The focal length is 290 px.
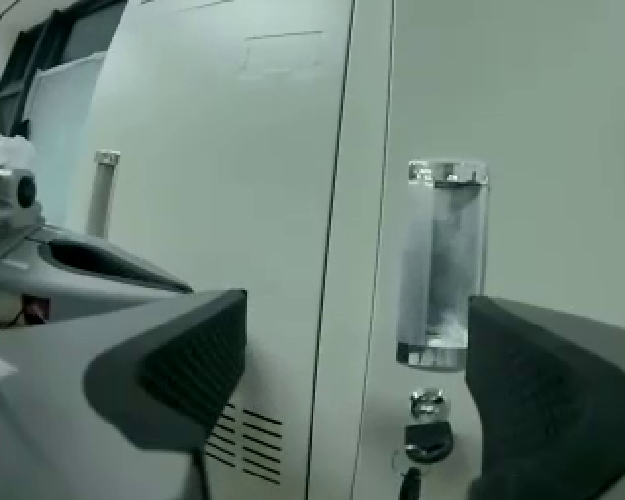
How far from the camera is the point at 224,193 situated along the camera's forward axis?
0.666 feet

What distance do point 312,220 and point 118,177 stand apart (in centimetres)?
19.1

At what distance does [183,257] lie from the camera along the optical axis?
0.715 ft

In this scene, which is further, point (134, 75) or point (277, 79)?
point (134, 75)

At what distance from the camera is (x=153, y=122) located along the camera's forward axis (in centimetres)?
22.7

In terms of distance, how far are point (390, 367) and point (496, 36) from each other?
0.704 ft

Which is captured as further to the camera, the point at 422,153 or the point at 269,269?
the point at 269,269

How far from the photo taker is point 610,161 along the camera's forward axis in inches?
4.61

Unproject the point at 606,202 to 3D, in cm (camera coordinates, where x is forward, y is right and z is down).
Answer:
(12.1, 16.5, -1.4)

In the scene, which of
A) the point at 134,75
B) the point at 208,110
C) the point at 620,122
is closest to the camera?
the point at 620,122

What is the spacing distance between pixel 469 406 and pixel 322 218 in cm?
14.0

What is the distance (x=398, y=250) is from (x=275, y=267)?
0.08 m

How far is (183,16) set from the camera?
0.711 ft

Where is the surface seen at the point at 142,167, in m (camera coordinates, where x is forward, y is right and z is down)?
(0.232, -0.146, -0.061)

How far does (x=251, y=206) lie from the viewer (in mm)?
196

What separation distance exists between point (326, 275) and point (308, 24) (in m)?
0.18

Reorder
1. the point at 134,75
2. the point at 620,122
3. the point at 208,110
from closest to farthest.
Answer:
the point at 620,122, the point at 208,110, the point at 134,75

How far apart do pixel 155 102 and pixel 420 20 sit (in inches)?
9.03

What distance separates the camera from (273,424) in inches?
7.92

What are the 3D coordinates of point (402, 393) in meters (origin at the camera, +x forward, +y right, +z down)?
(0.170, 0.049, 0.085)

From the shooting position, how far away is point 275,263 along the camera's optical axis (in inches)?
7.56

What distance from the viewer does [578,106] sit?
119 mm

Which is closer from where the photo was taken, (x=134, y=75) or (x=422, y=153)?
(x=422, y=153)
